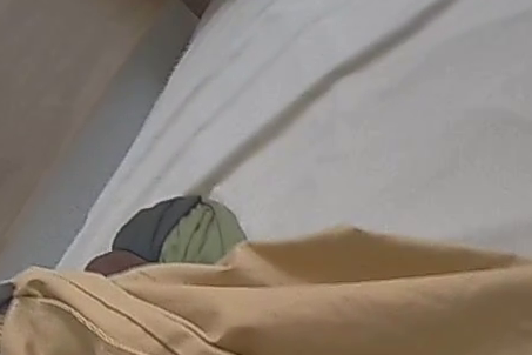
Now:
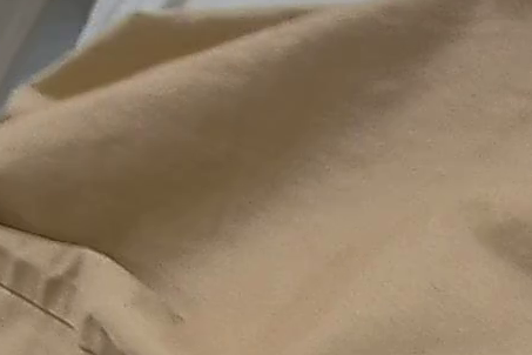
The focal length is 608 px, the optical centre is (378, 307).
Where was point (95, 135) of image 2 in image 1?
[343, 326]
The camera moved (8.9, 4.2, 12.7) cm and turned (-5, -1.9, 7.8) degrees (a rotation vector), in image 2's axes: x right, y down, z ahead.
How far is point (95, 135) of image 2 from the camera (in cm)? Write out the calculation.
Match in image 1: (343, 326)
Lens distortion: too large to triangulate
Estimated depth ~ 19.3 cm
